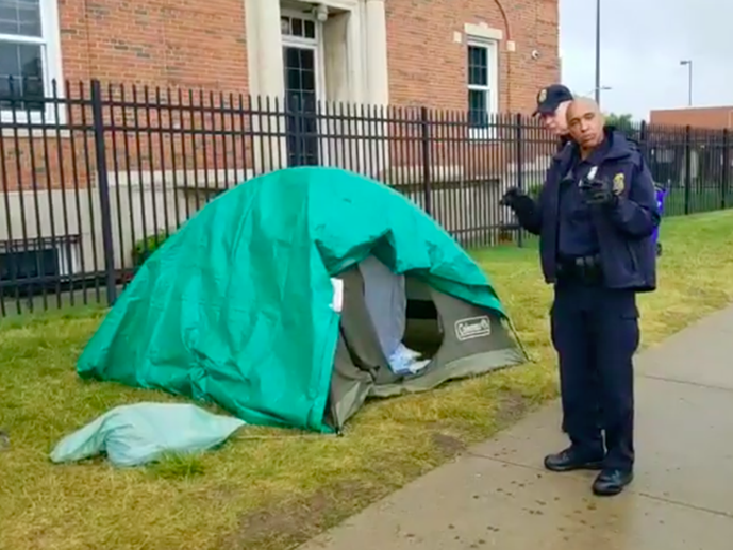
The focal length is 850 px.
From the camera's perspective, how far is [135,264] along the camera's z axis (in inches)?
383

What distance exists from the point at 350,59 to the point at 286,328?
1084 cm

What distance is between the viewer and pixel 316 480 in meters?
4.18

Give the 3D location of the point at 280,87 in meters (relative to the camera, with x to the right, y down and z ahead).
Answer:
(-1.36, -2.95, 13.46)

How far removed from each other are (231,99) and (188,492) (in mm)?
6454

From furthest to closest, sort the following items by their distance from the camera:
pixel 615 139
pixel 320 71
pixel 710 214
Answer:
pixel 710 214
pixel 320 71
pixel 615 139

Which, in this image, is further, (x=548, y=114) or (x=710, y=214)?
(x=710, y=214)

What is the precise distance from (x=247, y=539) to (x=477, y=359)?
286cm

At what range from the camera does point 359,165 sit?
11966 mm

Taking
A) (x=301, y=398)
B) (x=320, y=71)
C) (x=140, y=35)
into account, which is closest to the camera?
(x=301, y=398)

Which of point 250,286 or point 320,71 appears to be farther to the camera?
point 320,71

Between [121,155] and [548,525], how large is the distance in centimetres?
886

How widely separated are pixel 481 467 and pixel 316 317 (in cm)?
127

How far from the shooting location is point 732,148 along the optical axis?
73.3ft

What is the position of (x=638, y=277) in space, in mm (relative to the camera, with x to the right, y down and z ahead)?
(1266, 10, 3940)

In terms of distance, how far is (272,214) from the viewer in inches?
216

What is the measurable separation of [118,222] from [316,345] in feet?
16.3

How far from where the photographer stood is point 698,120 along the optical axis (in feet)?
187

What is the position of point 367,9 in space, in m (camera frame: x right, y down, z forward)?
(0.02, -4.72, 15.14)

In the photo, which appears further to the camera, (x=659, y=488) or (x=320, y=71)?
(x=320, y=71)

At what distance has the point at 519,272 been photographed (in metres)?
10.6

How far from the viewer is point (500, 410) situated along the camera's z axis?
17.7ft

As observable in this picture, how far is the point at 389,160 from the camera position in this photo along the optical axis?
11964 mm
